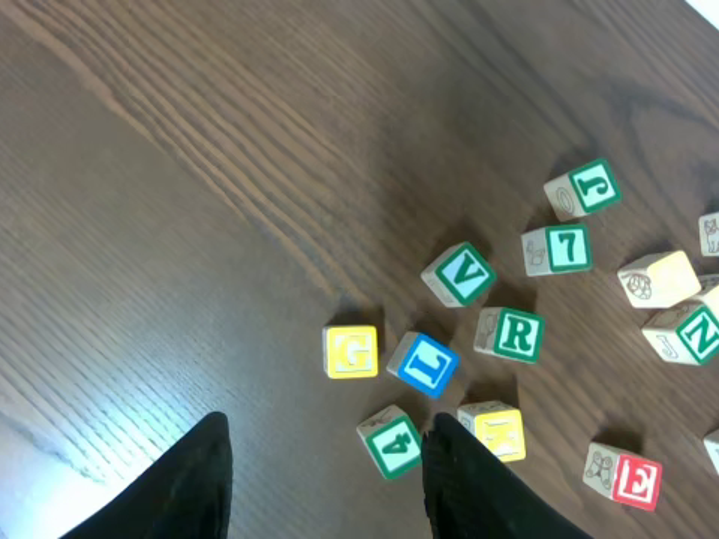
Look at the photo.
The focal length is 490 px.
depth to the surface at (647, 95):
14.8 in
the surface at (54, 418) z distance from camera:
11.3 in
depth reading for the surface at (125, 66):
12.3 in
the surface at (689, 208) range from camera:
14.7 in
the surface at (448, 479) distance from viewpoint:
3.1 in
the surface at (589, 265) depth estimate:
12.7 in
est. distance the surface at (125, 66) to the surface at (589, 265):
13.1 in
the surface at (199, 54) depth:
12.7 in
